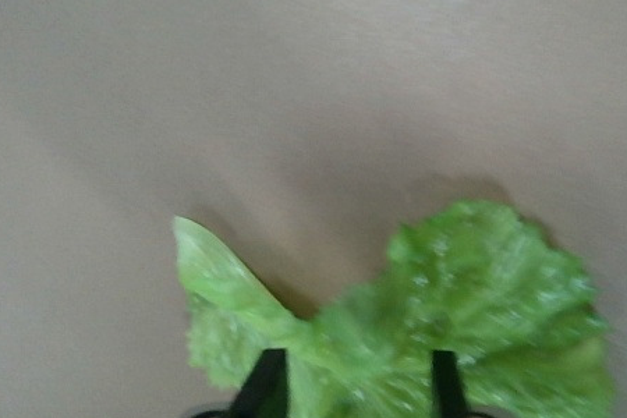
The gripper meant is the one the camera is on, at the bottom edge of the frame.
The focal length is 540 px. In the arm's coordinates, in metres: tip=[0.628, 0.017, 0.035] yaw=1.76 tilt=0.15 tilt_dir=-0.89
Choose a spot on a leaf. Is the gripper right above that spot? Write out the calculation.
Leaf: at (408, 344)
Going straight down, the gripper lands at: (372, 356)
Error right in the picture ≈ 0.013 m
Error up in the picture ≈ 0.003 m
Picture right, in the arm's axes = (cos(yaw), sin(yaw)) = (cos(1.76), sin(1.76)) = (-0.188, 0.982)
Picture up, in the arm's axes = (-sin(yaw), cos(yaw)) = (-0.982, -0.188)
Move = error right × picture right + error up × picture up = 0.013 × (-0.188, 0.982) + 0.003 × (-0.982, -0.188) = (-0.005, 0.012) m
Target = tip + move = (0.628, 0.017) + (-0.005, 0.012) = (0.623, 0.029) m
Length of the move = √((-0.005)² + 0.012²) = 0.013 m
Lined up (within 0.02 m)? 0.013 < 0.02, so yes
